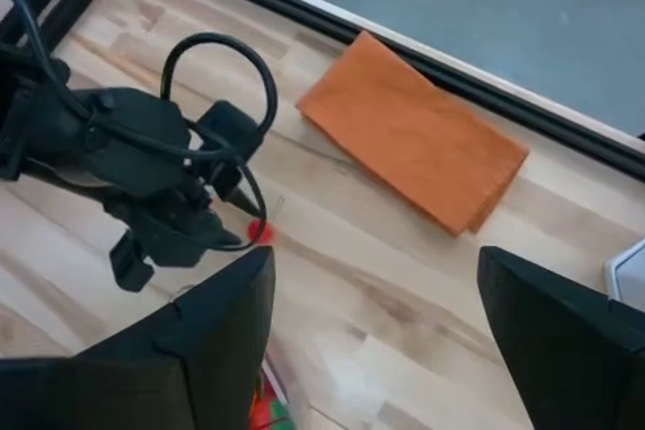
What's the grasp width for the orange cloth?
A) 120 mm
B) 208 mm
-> A) 120 mm
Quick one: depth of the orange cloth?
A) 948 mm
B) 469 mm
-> B) 469 mm
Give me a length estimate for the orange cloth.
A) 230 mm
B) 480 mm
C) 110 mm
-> A) 230 mm
